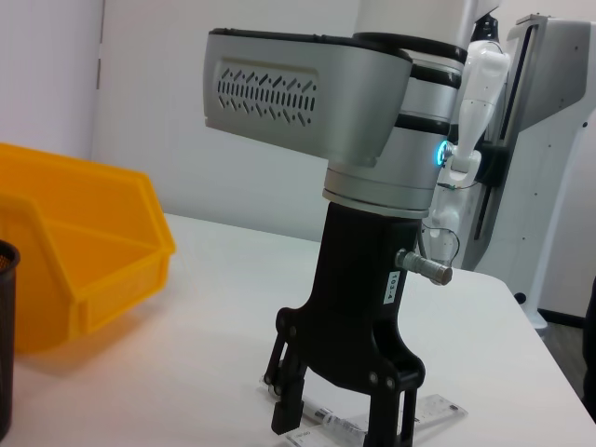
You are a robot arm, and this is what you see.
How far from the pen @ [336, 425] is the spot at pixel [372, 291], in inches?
I get 5.6in.

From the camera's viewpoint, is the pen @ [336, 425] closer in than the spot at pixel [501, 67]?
yes

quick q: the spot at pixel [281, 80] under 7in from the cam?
no

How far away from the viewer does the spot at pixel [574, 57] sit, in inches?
The camera is 70.3in from the spot at pixel [574, 57].

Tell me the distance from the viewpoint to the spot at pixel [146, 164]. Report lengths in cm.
Estimated at 85.4cm.

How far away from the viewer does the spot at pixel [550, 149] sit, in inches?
Its depth is about 74.3in.

